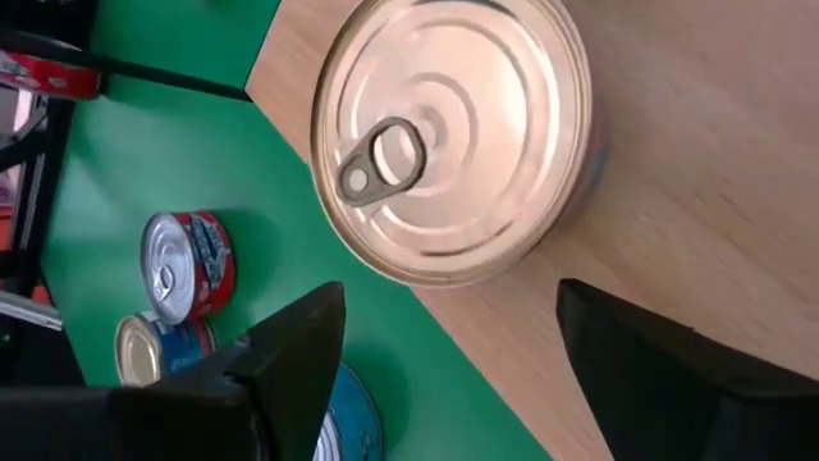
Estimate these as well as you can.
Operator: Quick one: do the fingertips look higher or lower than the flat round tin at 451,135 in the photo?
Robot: Lower
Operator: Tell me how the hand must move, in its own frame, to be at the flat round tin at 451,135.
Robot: Right 0.1 centimeters, up 4.0 centimeters, forward 2.1 centimeters
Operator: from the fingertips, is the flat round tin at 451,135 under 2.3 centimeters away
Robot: No
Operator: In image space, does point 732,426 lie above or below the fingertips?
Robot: Below
